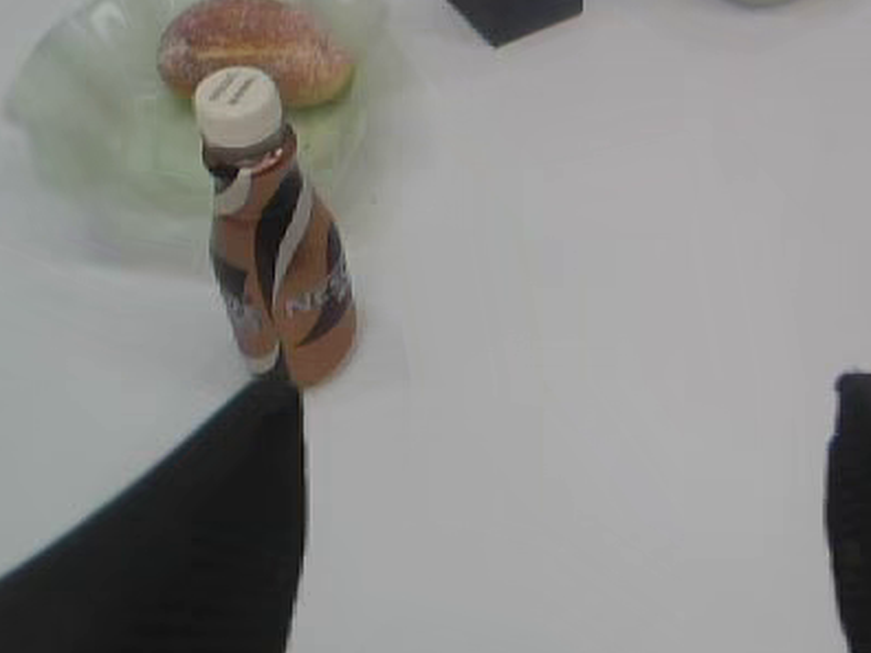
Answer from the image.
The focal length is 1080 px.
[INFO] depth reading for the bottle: 0.46 m.
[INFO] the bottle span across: 0.05 m.
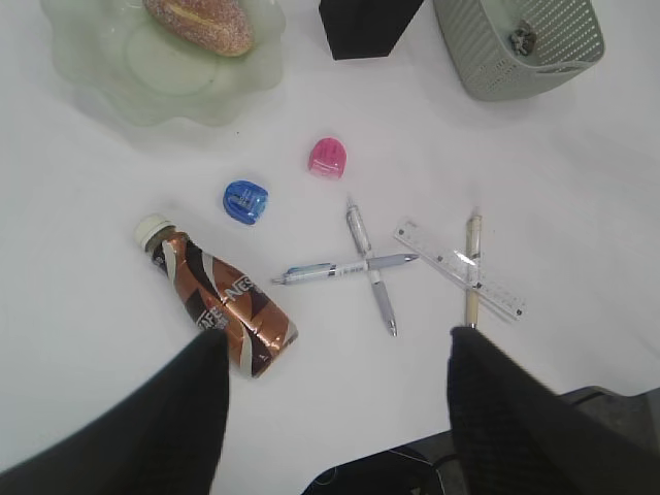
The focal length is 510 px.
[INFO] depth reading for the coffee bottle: 0.41 m.
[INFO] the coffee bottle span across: 0.05 m.
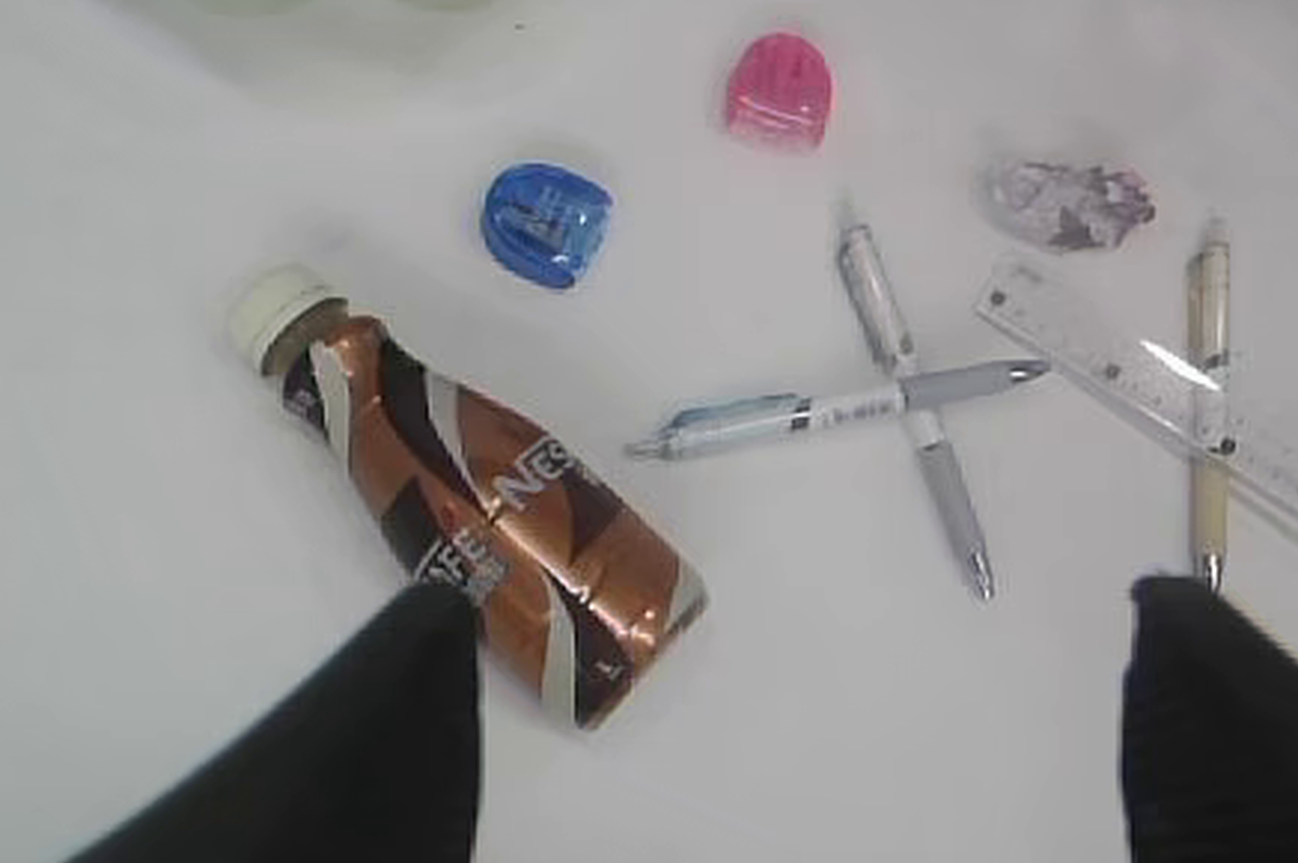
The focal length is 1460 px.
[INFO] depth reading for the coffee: 0.41 m.
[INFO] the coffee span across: 0.05 m.
